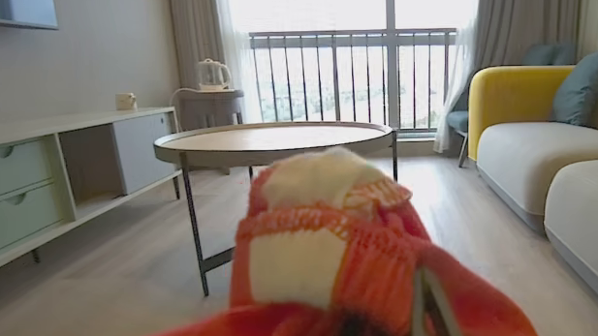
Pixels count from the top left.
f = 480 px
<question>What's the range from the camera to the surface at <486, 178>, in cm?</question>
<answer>246.4 cm or so.</answer>
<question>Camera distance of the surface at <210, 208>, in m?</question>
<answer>Looks like 2.524 m.</answer>
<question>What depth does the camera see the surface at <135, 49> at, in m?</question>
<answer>Around 3.061 m.</answer>
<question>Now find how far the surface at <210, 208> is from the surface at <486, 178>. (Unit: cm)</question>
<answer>About 144.7 cm, straight-line.</answer>
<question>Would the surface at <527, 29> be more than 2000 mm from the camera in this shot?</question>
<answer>Yes.</answer>
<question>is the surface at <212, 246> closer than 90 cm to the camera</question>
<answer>No.</answer>
